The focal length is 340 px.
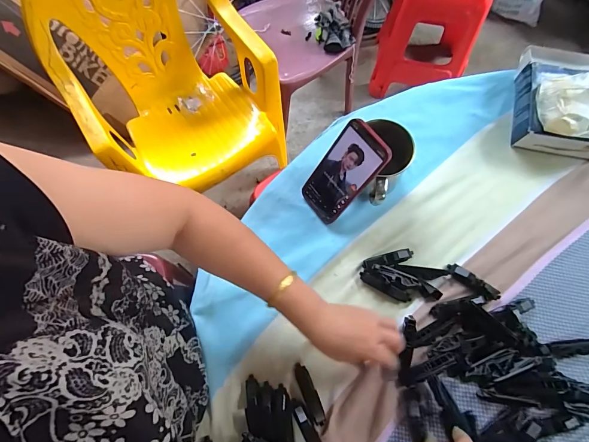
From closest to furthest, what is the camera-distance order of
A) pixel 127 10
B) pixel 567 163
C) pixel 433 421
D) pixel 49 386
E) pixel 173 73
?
pixel 49 386
pixel 433 421
pixel 567 163
pixel 127 10
pixel 173 73

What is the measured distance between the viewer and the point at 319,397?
468 mm

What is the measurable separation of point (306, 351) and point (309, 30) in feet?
3.82

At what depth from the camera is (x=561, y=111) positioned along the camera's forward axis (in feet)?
1.71

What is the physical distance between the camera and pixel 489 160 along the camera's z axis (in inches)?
23.09

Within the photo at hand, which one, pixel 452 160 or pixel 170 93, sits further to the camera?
pixel 170 93

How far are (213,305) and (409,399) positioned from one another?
306 mm

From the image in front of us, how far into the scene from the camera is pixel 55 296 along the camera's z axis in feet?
0.73

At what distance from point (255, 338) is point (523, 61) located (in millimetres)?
676

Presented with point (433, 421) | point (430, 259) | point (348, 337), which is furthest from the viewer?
point (430, 259)

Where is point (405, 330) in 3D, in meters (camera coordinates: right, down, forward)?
(0.156, 0.154, 0.479)

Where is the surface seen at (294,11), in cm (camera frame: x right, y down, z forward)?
(0.1, -78.2, 127.0)

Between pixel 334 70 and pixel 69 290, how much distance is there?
1657 millimetres

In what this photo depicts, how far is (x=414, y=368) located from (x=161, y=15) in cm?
120.0

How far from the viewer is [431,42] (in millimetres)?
1852

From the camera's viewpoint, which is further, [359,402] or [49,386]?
[359,402]

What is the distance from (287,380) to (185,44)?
3.705 feet

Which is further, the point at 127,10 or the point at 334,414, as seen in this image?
the point at 127,10

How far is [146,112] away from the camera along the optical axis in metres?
1.19

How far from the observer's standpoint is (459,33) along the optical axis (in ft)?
4.43

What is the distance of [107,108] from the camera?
5.086 ft

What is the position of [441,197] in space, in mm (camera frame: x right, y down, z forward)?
(245, -39, 568)

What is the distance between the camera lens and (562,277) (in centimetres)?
53.0
